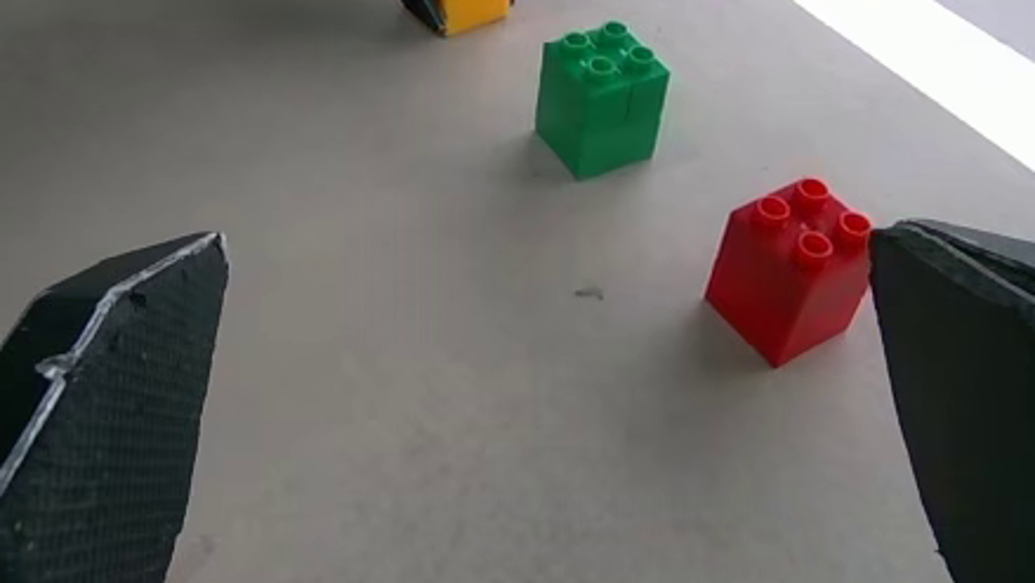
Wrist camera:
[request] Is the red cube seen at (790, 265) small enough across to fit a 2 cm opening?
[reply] no
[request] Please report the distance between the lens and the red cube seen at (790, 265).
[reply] approx. 24.5 cm
